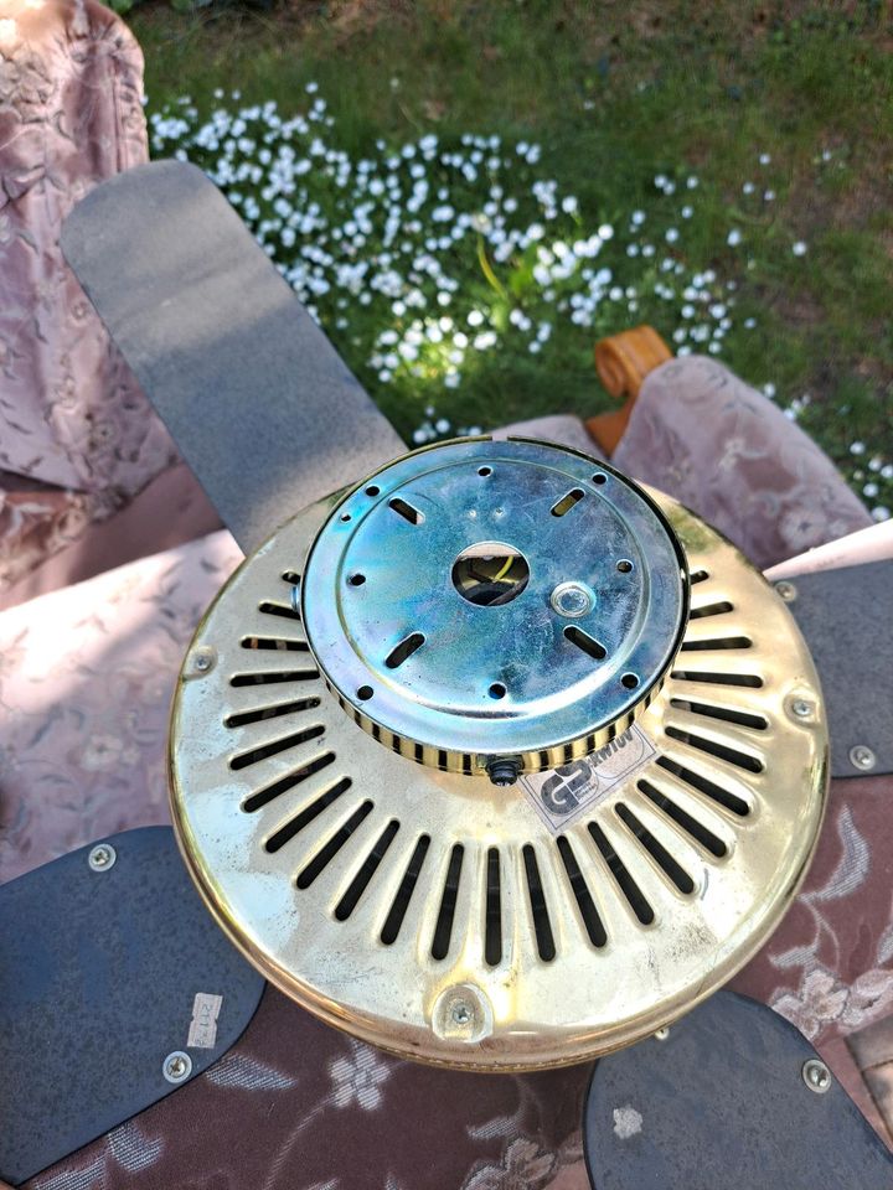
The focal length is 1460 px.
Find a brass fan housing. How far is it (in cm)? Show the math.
Pixel: (478, 852)
Opposite edges: (175, 817), (825, 792)
Size in pixels = sqrt((825 - 175)**2 + (817 - 792)**2) = 650 px
True size ~ 27.0 cm
Depth = focal length * true size / size in pixels = 1460 * 27.0 / 650 = 60.6 cm
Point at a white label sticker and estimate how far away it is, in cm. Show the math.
Pixel: (587, 779)
Opposite edges: (536, 810), (650, 741)
Size in pixels = sqrt((650 - 536)**2 + (810 - 741)**2) = 133 px
True size ~ 5.6 cm
Depth = focal length * true size / size in pixels = 1460 * 5.6 / 133 = 61.5 cm
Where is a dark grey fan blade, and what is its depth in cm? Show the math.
Pixel: (222, 347)
Opposite edges: (111, 180), (323, 492)
Size in pixels = sqrt((323 - 111)**2 + (492 - 180)**2) = 377 px
True size ~ 20.7 cm
Depth = focal length * true size / size in pixels = 1460 * 20.7 / 377 = 80.2 cm
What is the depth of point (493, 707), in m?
0.56
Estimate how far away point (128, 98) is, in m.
0.96
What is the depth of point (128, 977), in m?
0.66
